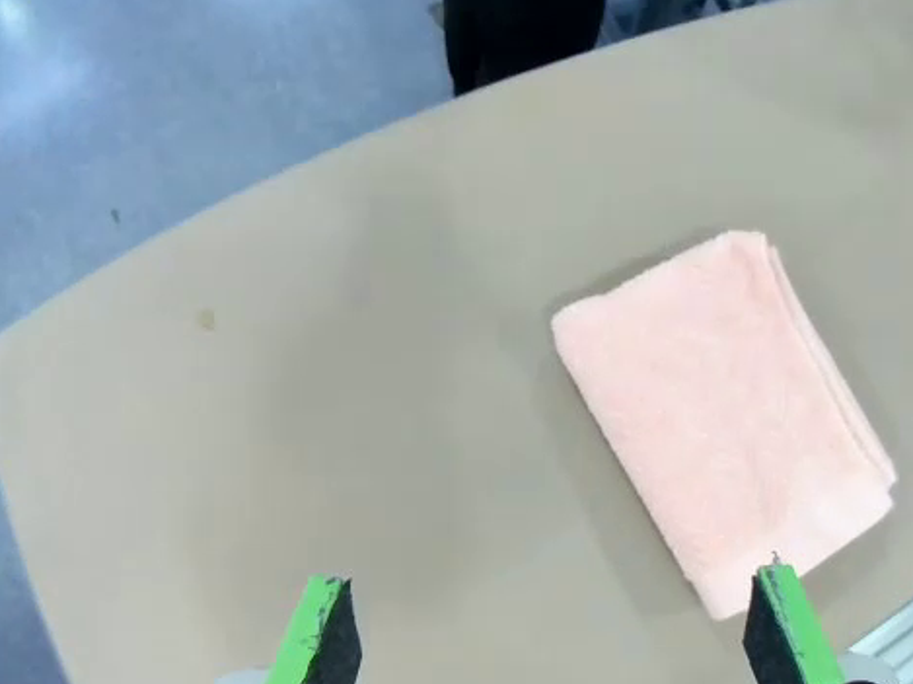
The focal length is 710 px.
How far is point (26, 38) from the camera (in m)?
1.539
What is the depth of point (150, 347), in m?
0.544
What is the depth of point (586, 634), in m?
0.535
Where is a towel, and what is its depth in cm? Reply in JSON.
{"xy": [723, 421], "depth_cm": 51.8}
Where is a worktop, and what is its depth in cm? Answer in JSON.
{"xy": [287, 443], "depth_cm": 54.1}
